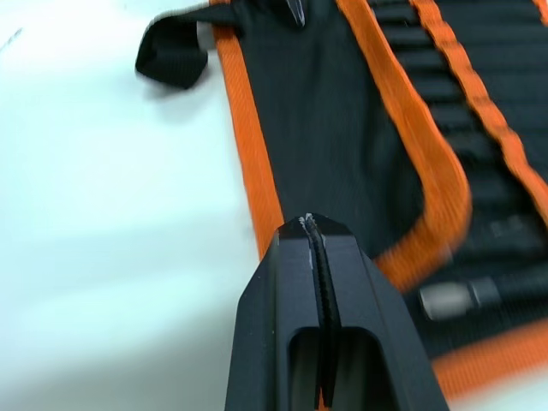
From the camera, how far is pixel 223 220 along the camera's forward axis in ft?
0.379

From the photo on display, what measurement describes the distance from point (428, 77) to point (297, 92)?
5.7cm

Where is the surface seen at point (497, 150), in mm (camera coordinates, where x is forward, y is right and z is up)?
(124, 82, 20)

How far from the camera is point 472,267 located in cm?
10.0

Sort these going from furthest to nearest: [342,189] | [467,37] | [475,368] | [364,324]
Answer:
[467,37]
[342,189]
[475,368]
[364,324]

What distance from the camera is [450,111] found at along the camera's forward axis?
0.133 m

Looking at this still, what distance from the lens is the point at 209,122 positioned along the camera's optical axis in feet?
0.447

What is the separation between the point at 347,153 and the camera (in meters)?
0.125

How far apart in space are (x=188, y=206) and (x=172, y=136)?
33 millimetres

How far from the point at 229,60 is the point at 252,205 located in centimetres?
7.4

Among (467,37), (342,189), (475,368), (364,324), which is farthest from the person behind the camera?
(467,37)

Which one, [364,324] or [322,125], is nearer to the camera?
[364,324]

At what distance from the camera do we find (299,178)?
0.120 m

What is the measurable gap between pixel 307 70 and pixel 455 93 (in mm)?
62

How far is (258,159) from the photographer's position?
0.126 m

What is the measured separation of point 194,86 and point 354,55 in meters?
0.072

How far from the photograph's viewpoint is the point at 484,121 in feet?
0.421

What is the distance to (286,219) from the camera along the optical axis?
11.3 centimetres

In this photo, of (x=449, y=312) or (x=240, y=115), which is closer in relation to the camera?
(x=449, y=312)

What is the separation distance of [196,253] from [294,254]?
50 mm

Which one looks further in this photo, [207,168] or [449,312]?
[207,168]

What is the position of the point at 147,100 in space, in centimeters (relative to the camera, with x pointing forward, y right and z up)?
(14.1, -5.4, 4.3)

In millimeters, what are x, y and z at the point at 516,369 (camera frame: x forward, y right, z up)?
(91, 66, -46)
